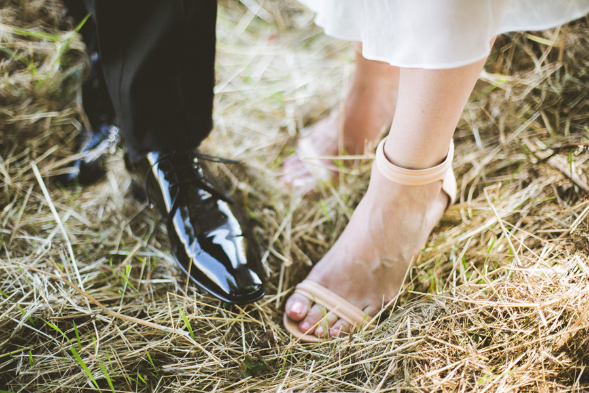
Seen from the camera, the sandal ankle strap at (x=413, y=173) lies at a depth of 38.1 cm.
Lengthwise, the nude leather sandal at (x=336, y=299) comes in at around 23.8 cm.
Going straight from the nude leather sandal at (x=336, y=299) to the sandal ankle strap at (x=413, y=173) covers 14.3 cm.
